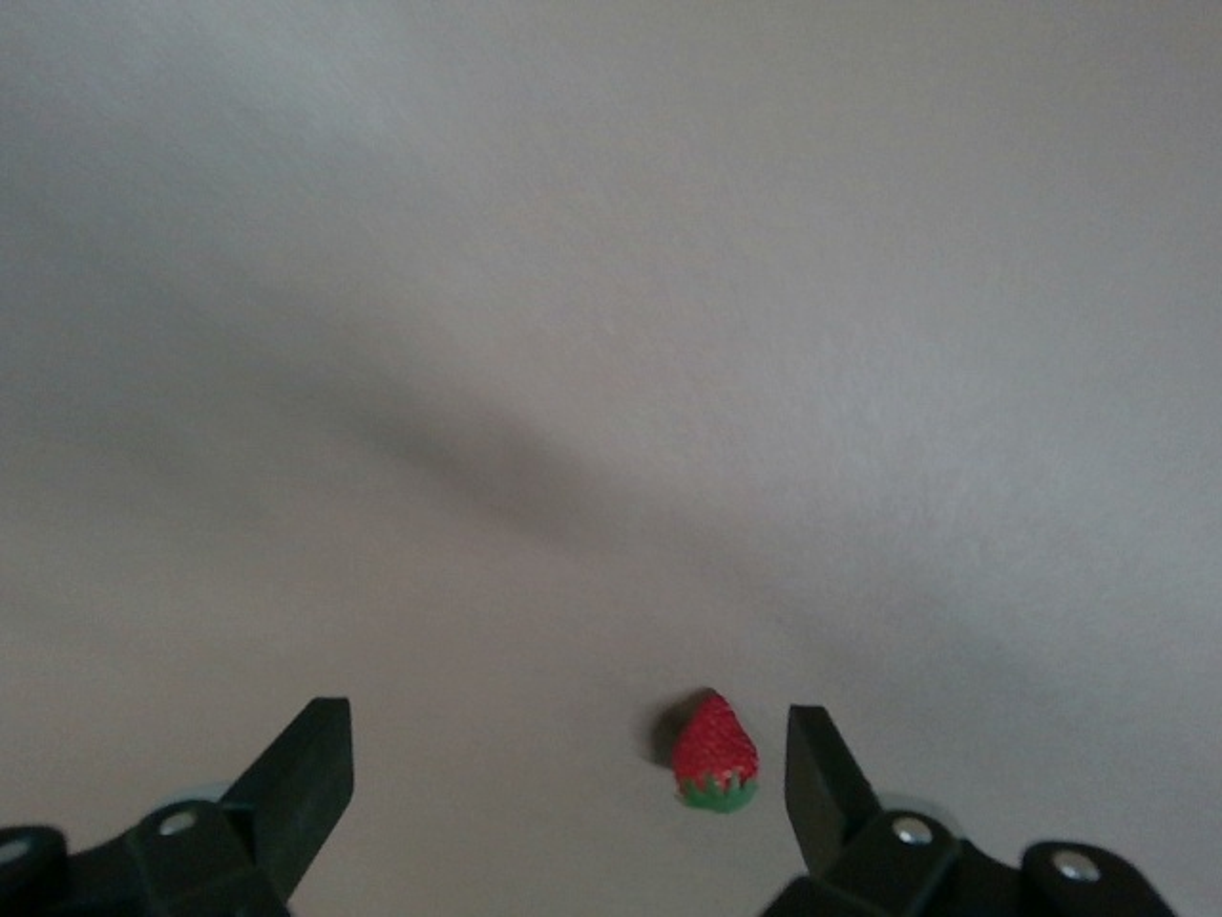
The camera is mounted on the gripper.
I'm about to grab the dimpled red strawberry. How wide is it? In mm, please.
29 mm

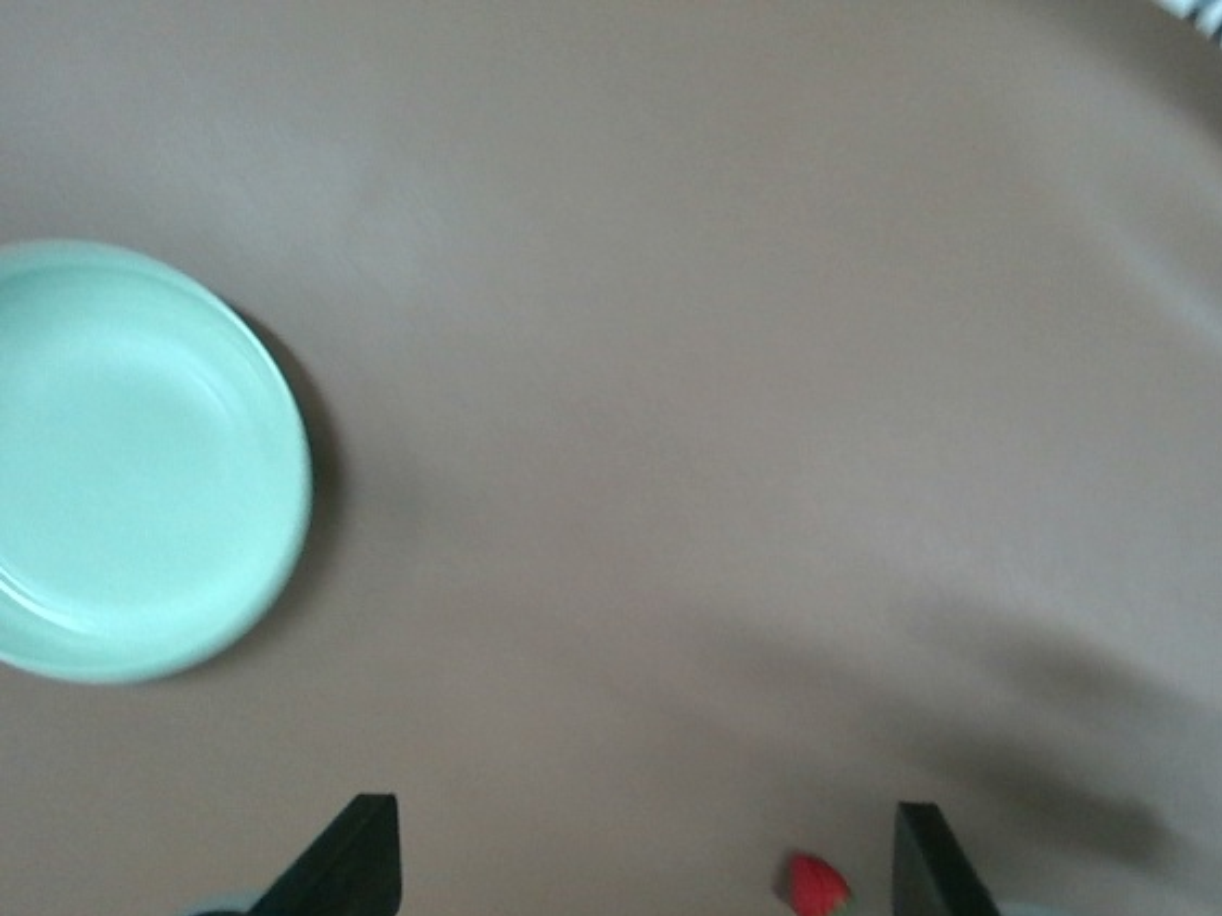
I'm about to grab the small red strawberry at [817, 891]. How wide is it? In mm, please.
36 mm

